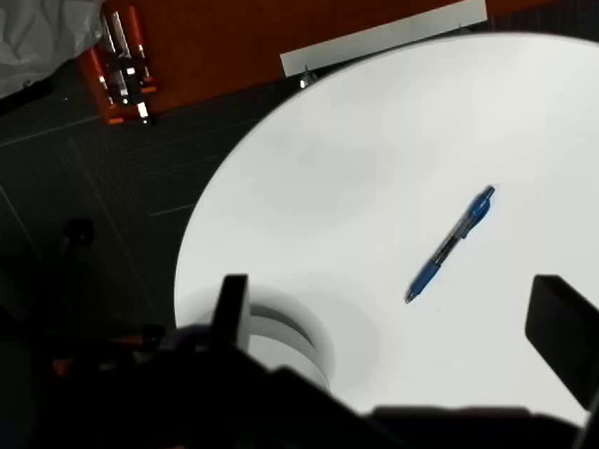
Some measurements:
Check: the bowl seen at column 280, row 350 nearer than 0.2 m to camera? no
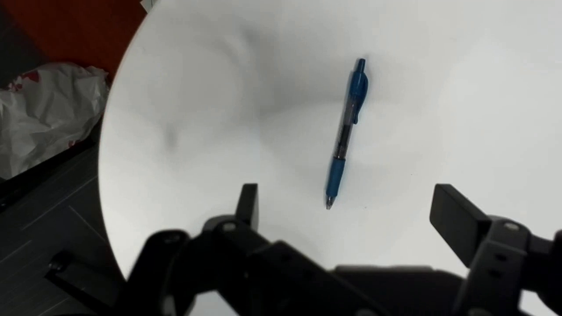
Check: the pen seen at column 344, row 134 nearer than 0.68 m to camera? yes
